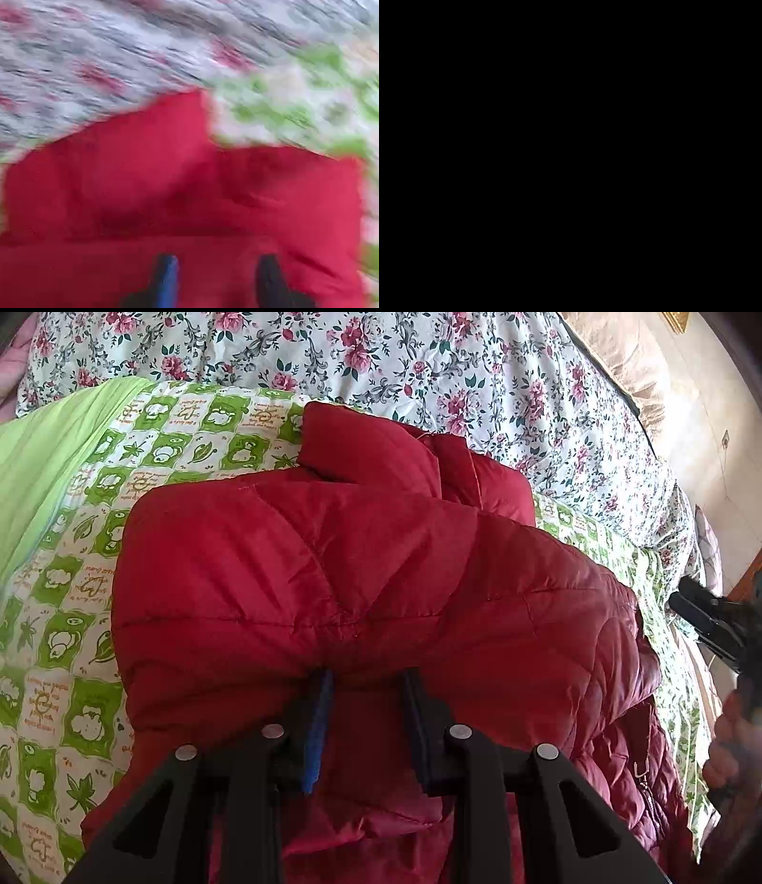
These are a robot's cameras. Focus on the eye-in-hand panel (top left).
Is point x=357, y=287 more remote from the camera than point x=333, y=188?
No.

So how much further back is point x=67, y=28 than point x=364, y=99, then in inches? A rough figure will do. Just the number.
3

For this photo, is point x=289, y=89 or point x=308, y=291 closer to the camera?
point x=308, y=291

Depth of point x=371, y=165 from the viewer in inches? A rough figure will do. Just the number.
10

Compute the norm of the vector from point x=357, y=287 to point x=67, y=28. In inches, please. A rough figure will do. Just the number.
14

